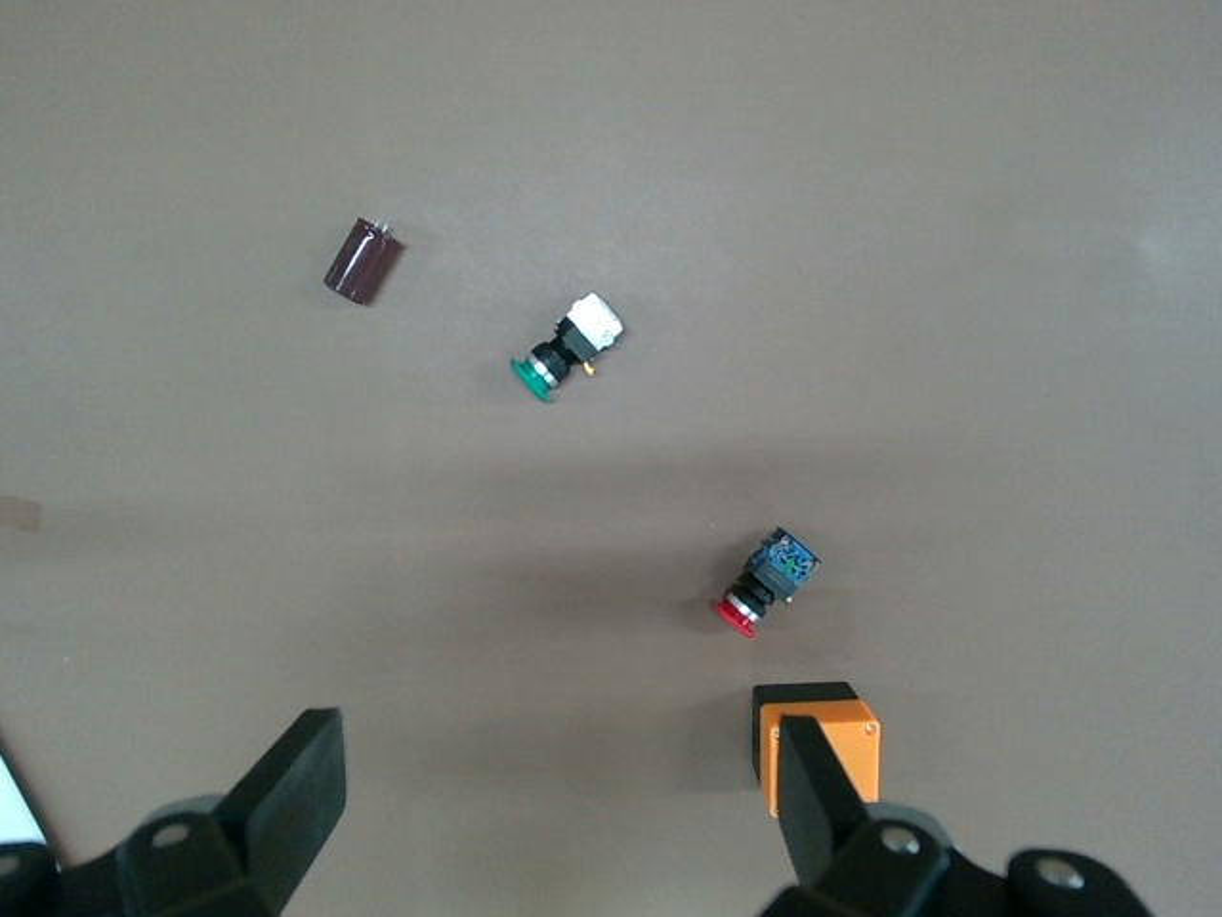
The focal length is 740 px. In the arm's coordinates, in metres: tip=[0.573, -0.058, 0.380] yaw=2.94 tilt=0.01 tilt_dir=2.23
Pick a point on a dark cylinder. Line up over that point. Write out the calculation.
Dark cylinder: at (367, 256)
Where the gripper would land: (590, 478)
Gap right in the image ≈ -0.146 m
Gap up in the image ≈ 0.156 m
Image right, in the arm's axes = (cos(yaw), sin(yaw)) = (cos(2.94), sin(2.94)) = (-0.980, 0.200)
Image up, in the arm's axes = (-sin(yaw), cos(yaw)) = (-0.200, -0.980)
Move = gap right · image right + gap up · image up = -0.146 · (-0.980, 0.200) + 0.156 · (-0.200, -0.980) = (0.112, -0.182) m
New position = tip + move = (0.573, -0.058) + (0.112, -0.182) = (0.685, -0.240) m
Distance to move = √(0.112² + (-0.182)²) = 0.214 m
Lined up to begin with (within 0.02 m)? 0.214 ≥ 0.02, so no
